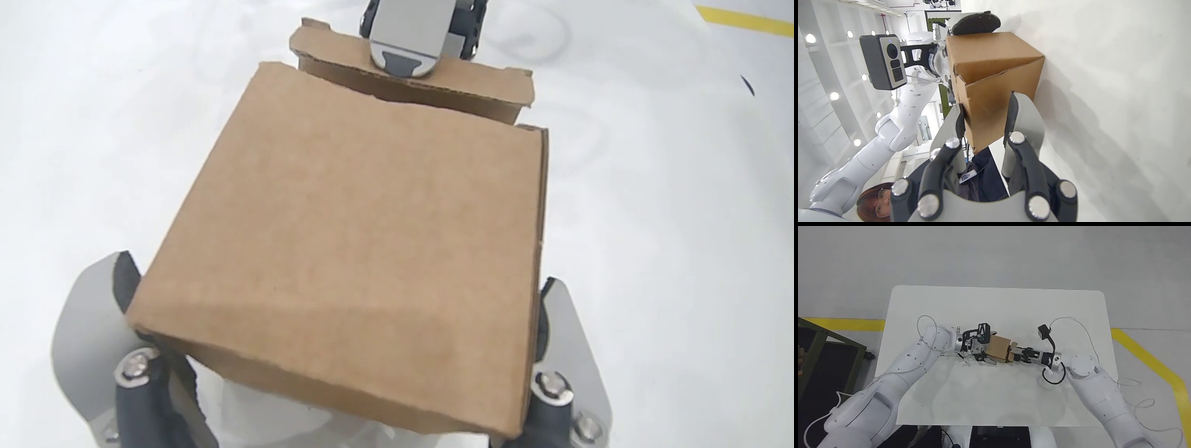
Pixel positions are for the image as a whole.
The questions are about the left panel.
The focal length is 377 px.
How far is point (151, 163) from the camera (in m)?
0.18
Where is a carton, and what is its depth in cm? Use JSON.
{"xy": [357, 221], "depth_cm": 8.4}
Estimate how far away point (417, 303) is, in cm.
7.6
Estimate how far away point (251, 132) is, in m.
0.09
